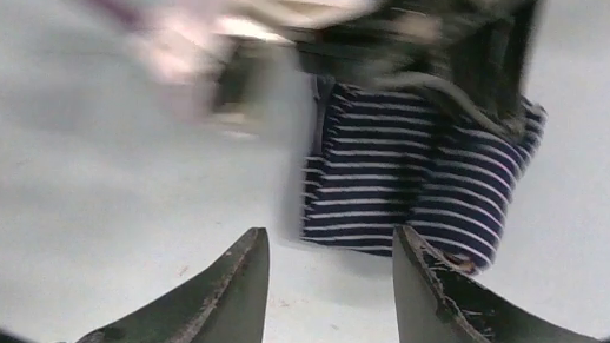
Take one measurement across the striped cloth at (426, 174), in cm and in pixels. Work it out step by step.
Physical size ≈ 10.6 cm
Opposite edges: (311, 154), (512, 190)
Apparent size = sqrt((512 - 311)^2 + (190 - 154)^2) = 204 px
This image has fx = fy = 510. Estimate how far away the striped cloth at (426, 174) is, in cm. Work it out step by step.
Depth = focal length * physical size / apparent size = 510 * 10.6 / 204 = 26.5 cm
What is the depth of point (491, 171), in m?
0.253
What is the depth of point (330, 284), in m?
0.269
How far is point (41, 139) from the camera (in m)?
0.279
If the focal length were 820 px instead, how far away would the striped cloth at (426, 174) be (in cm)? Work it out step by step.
Depth = focal length * physical size / apparent size = 820 * 10.6 / 204 = 42.6 cm
